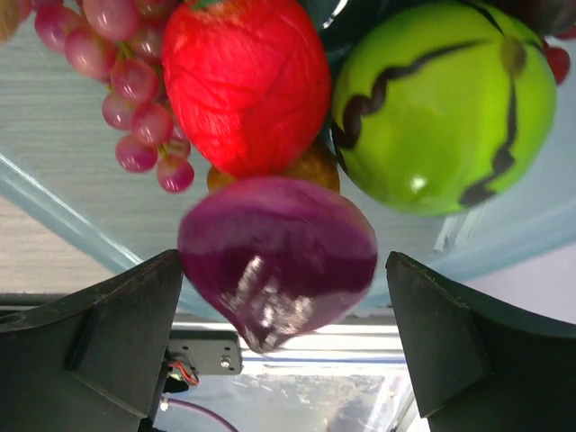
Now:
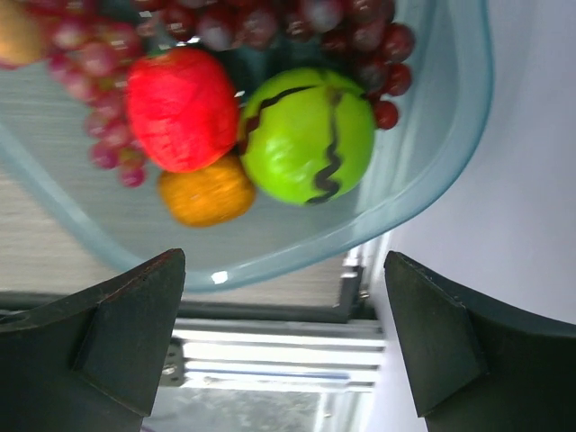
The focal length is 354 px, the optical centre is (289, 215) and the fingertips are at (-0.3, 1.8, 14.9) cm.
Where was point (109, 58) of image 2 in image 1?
[129, 10]
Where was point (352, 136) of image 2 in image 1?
[534, 128]
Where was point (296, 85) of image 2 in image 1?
[450, 41]
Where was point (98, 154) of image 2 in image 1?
[123, 151]
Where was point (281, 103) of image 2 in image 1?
[424, 73]
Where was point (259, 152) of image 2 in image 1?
[378, 151]
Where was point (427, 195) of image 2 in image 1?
out of view
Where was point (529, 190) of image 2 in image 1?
out of view
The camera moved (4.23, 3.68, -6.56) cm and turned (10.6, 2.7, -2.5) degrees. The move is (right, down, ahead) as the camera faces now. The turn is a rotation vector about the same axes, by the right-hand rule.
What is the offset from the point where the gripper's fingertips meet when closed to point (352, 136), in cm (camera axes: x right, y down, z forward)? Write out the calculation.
In image 1: (534, 128)
Lens distortion: small
With the camera's turn undone = (534, 128) rotated by (-10.6, -2.7, 2.5) degrees = (507, 206)
Parallax in x = 507 − 352 = 155 px
Pixels from centre = 507 − 289 = 218 px
Depth = (focal length × move right − pixels from centre × move ahead) ÷ parallax = (354 × 4.23 − 218 × (-6.56)) ÷ 155 = (1497.42 − (-1430.08)) ÷ 155 = 2927.5 ÷ 155 = 18.9 cm
Right of the camera = (x − centre x) × depth ÷ focal length = (352 − 289) × 18.9 ÷ 354 = 3.4 cm
Down from the camera = (y − centre y) × depth ÷ focal length = (136 − 215) × 18.9 ÷ 354 = -4.2 cm
From the fingertips = (right, down, depth) − fingertips = (3.4, -4.2, 18.9) − (-0.3, 1.8, 14.9) = (3.7, -6.0, 4.0) cm
Between the fingers? no
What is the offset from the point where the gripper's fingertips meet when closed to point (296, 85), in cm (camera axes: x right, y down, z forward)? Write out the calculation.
In image 1: (450, 41)
Lens distortion: small
With the camera's turn undone = (450, 41) rotated by (-10.6, -2.7, 2.5) degrees = (426, 125)
Parallax in x = 426 − 296 = 130 px
Pixels from centre = 426 − 289 = 137 px
Depth = (focal length × move right − pixels from centre × move ahead) ÷ parallax = (354 × 4.23 − 137 × (-6.56)) ÷ 130 = (1497.42 − (-898.72)) ÷ 130 = 2396.14 ÷ 130 = 18.4 cm
Right of the camera = (x − centre x) × depth ÷ focal length = (296 − 289) × 18.4 ÷ 354 = 0.4 cm
Down from the camera = (y − centre y) × depth ÷ focal length = (85 − 215) × 18.4 ÷ 354 = -6.8 cm
From the fingertips = (right, down, depth) − fingertips = (0.4, -6.8, 18.4) − (-0.3, 1.8, 14.9) = (0.7, -8.6, 3.5) cm
Between the fingers? no
